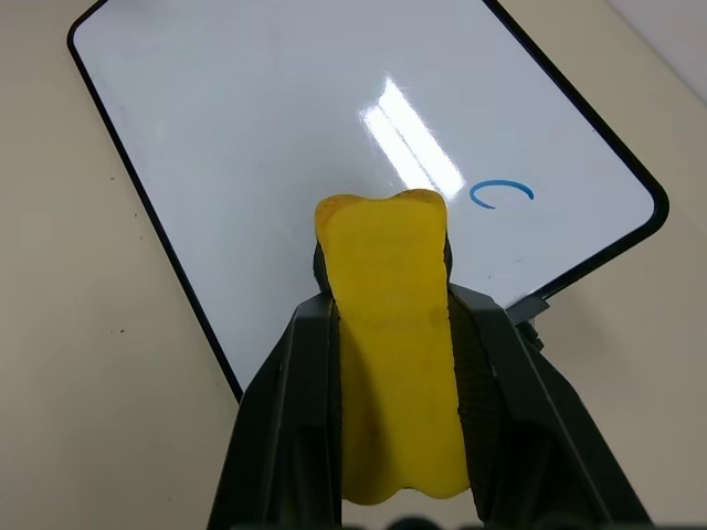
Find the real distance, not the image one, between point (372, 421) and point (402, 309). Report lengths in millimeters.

around 23 mm

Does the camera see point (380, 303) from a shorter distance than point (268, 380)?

no

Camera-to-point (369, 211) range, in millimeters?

around 98 mm

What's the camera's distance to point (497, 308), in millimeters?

around 82 mm

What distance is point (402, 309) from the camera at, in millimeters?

around 90 mm

